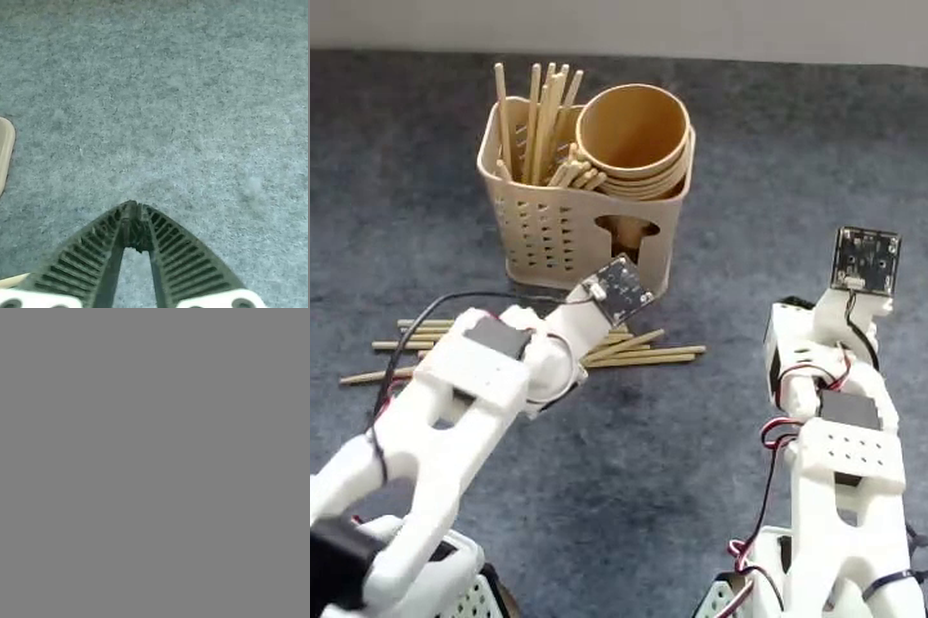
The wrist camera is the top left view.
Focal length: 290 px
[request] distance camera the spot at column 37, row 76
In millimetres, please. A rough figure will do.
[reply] 242 mm
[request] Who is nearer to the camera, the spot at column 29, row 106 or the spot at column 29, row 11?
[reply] the spot at column 29, row 106
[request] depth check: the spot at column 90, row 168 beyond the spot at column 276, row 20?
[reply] no
